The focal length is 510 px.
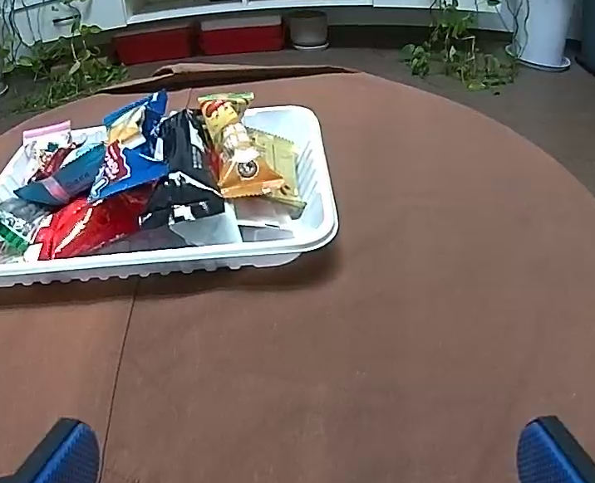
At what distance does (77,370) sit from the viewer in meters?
0.282

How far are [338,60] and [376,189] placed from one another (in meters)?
1.713

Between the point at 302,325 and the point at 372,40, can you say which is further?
the point at 372,40

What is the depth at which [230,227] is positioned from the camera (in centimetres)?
32.5

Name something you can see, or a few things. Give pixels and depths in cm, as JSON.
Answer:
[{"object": "white ribbed tray", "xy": [140, 265], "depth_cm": 31.1}, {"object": "black pack", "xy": [185, 174], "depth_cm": 31.4}, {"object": "brown cloth", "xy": [306, 365], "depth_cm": 28.0}, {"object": "red pack", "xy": [86, 226], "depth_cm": 33.6}, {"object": "blue pack", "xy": [127, 162], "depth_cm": 32.2}, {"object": "yellow pack", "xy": [243, 153], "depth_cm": 33.4}]

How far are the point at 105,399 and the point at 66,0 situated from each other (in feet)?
6.685

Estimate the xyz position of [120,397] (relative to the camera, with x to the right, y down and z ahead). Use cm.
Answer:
(-10.0, 8.7, 26.7)

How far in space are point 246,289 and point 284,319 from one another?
1.48 inches

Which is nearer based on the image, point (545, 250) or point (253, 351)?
point (253, 351)

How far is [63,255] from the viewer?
329mm

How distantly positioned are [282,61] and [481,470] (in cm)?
196.1

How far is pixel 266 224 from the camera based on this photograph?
0.348 m

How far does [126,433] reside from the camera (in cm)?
24.8

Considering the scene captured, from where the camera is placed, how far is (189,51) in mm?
2088

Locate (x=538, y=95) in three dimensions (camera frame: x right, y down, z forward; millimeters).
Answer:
(910, -572, 1740)

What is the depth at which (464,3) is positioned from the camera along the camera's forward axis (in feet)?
5.970

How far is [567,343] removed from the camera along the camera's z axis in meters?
0.277

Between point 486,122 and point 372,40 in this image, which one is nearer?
point 486,122
